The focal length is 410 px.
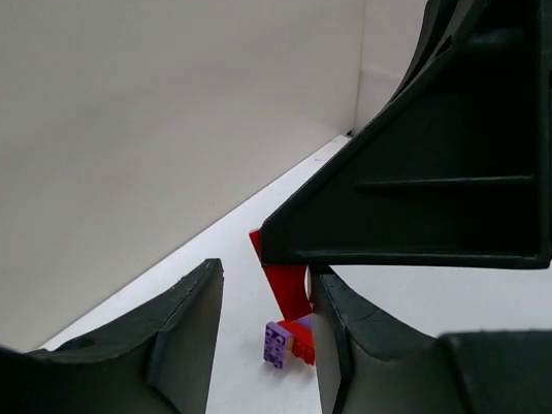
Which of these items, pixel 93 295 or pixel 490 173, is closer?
pixel 490 173

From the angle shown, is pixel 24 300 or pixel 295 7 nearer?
pixel 24 300

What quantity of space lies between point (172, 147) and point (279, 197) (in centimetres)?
24.7

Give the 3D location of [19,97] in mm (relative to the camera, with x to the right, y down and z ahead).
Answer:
(-265, -113, 418)

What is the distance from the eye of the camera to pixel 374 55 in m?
0.830

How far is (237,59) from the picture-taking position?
611 mm

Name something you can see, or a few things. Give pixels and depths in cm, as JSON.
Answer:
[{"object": "red lego", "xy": [287, 281], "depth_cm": 13.9}]

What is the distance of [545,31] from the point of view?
0.355 feet

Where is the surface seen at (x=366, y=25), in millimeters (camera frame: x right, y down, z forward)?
(179, -357, 804)

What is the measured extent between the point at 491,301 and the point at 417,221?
543 millimetres

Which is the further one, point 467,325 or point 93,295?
point 93,295

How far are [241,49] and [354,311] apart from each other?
1.912 ft

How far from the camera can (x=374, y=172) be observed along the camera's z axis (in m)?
0.126

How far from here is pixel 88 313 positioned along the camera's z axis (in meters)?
0.597

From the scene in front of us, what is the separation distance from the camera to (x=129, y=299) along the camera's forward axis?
1.999 ft

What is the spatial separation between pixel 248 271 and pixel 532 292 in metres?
0.428

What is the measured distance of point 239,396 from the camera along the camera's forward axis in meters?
0.491

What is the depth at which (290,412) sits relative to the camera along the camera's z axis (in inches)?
18.68
